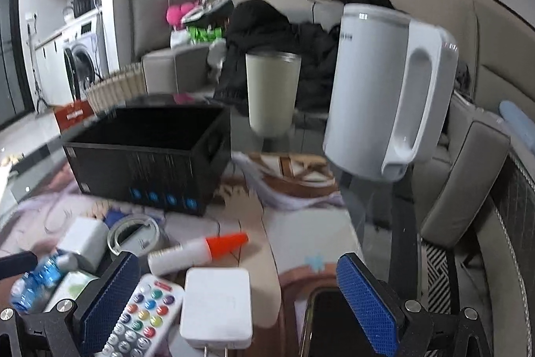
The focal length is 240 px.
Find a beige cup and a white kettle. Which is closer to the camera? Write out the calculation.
Beige cup: pixel (272, 93), depth ~ 32.7 cm
White kettle: pixel (388, 89), depth ~ 22.2 cm
Depths: 22.2 < 32.7
Closer: white kettle
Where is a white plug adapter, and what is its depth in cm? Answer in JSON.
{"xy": [217, 309], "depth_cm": 14.0}
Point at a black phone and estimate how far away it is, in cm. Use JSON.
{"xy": [333, 356], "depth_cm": 12.2}
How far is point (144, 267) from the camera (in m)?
0.18
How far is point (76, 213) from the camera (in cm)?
23.8
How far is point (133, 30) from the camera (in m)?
1.15
